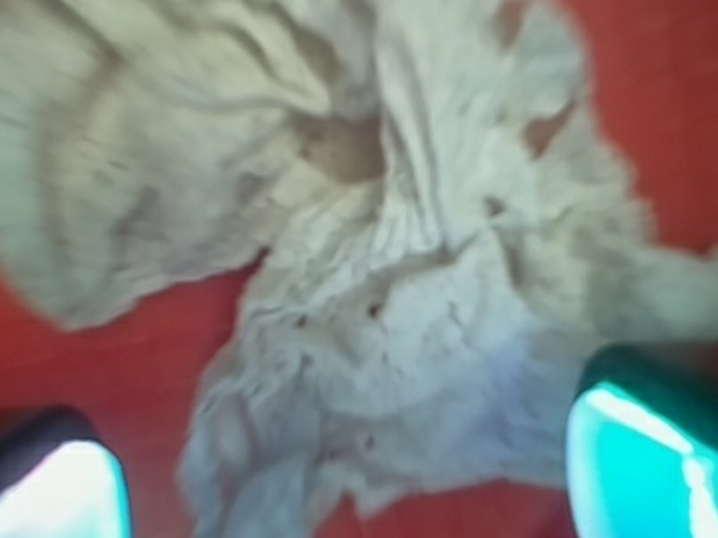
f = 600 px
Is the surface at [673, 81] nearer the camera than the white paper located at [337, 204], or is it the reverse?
the white paper located at [337, 204]
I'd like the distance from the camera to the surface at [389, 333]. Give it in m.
0.072 m
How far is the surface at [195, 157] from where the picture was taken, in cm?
7.1 cm
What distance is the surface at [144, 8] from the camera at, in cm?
6.5 cm
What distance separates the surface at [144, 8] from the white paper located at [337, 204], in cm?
3.2 cm
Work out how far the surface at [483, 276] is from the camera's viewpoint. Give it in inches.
2.7 in
